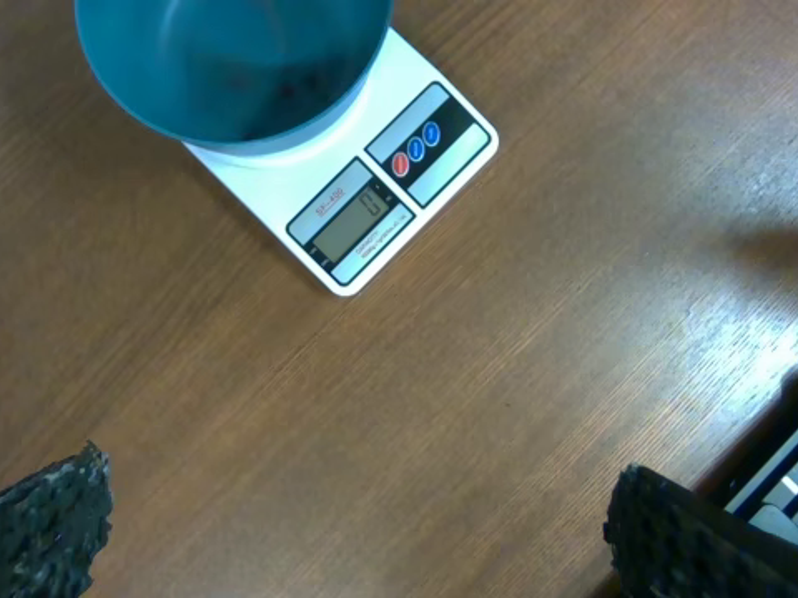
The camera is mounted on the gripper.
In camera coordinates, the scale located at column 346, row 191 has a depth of 35.3 cm.
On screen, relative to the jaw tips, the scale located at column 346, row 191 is higher.
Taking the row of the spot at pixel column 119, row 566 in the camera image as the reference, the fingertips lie above it.
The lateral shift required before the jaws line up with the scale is 1.5 cm to the left.
